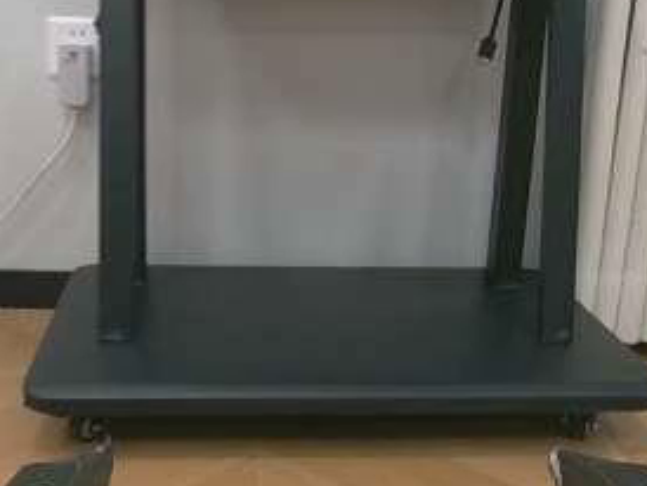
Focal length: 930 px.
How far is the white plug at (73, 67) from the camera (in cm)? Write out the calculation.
Actual span ≈ 12.5 cm
Endpoints: (73, 17), (73, 107)
Apparent span = 107 - 17 = 90 px
Depth = focal length × actual span / apparent span = 930 × 12.5 / 90 = 129.2 cm
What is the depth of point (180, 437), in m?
1.027
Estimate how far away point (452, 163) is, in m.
1.358
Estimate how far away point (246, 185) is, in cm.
135.6
